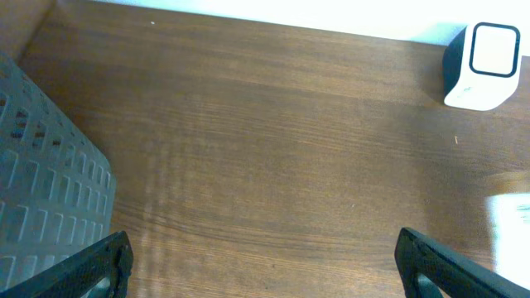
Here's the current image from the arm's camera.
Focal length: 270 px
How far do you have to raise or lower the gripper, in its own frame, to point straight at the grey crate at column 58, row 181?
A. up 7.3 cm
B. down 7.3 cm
B
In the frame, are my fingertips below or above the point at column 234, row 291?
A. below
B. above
B
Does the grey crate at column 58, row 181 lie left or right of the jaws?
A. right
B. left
B
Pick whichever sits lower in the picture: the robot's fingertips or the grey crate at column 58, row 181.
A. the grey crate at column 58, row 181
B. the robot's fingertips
B
